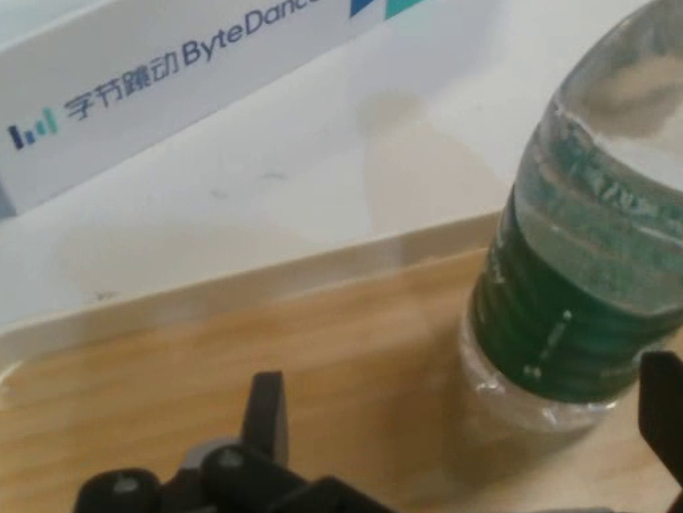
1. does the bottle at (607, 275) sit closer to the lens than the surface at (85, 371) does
yes
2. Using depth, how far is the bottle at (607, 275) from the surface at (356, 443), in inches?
Around 4.6 in, point to point.
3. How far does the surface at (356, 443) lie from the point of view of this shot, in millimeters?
It's roughly 282 mm from the lens.
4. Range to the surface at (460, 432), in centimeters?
Roughly 28.8 cm from the viewpoint.
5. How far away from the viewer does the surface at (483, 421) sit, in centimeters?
Maybe 29.0 cm.
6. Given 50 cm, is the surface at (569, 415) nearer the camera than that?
yes
